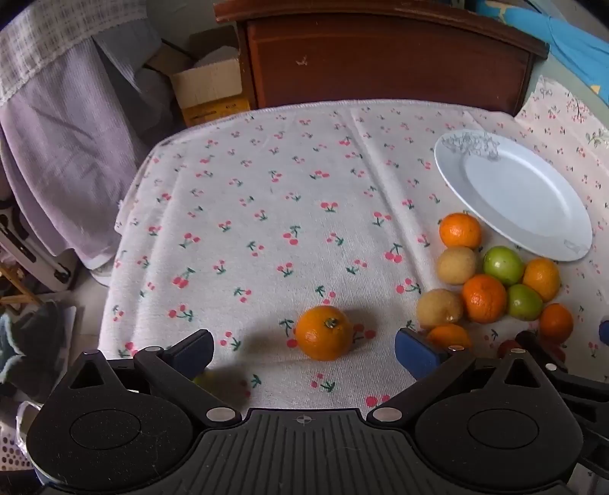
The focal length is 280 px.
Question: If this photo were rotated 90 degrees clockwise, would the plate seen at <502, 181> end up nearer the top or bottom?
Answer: bottom

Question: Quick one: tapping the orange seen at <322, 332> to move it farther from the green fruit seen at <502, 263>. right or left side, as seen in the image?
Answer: right

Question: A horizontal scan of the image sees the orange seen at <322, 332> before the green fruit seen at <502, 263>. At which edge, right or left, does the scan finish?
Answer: right

